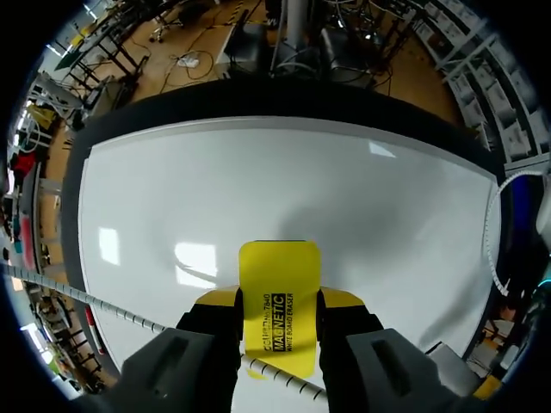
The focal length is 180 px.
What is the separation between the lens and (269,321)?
3.51 inches

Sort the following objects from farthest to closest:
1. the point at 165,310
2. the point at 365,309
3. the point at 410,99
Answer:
the point at 410,99
the point at 165,310
the point at 365,309

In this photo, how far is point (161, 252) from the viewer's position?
0.169m

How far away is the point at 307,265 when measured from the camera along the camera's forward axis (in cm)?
9.6

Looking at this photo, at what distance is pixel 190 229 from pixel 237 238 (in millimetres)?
51

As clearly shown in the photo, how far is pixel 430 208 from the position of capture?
0.568 feet

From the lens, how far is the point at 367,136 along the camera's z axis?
17.6cm

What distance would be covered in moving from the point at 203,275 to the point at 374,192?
0.656 feet

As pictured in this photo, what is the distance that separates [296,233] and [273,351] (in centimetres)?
10.8

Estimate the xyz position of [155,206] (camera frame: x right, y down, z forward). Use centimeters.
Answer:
(-14.1, -0.4, 17.1)

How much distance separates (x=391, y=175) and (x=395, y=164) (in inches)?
0.62

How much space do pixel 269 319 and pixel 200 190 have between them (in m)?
0.139

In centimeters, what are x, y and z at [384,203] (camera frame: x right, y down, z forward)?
(11.3, -0.8, 17.3)

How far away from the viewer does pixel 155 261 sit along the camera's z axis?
0.168 m

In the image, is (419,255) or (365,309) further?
(419,255)

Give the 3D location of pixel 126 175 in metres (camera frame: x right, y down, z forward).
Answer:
(-0.204, -0.047, 0.173)

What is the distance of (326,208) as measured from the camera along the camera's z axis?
17.2 cm

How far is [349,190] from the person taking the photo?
173 mm

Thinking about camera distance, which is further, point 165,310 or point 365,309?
point 165,310

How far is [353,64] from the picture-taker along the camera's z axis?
0.639 m

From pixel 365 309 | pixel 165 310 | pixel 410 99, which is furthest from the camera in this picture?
pixel 410 99

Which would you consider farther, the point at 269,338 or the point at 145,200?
the point at 145,200

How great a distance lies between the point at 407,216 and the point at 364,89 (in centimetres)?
17.3
